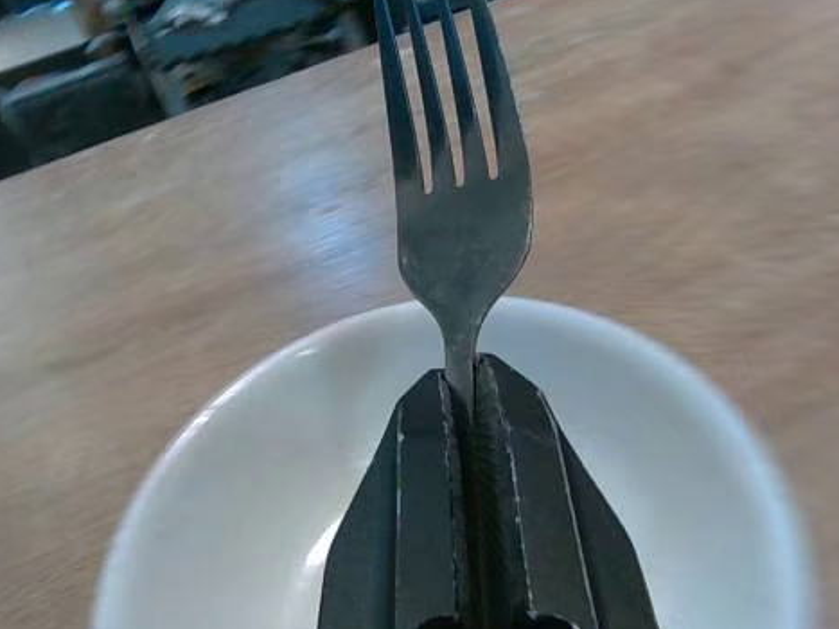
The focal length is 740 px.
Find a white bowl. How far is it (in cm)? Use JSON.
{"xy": [169, 613], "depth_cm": 17.3}
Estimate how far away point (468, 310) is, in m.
0.11
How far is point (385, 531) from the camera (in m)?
0.08
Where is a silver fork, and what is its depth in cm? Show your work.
Pixel: (464, 232)
Edges: (396, 188), (528, 176)
Size in pixels = sqrt((528 - 396)^2 + (188 - 176)^2) = 133 px
True size ≈ 2.3 cm
Distance from the camera = focal length * true size / size in pixels = 740 * 2.3 / 133 = 12.8 cm
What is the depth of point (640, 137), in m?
0.35
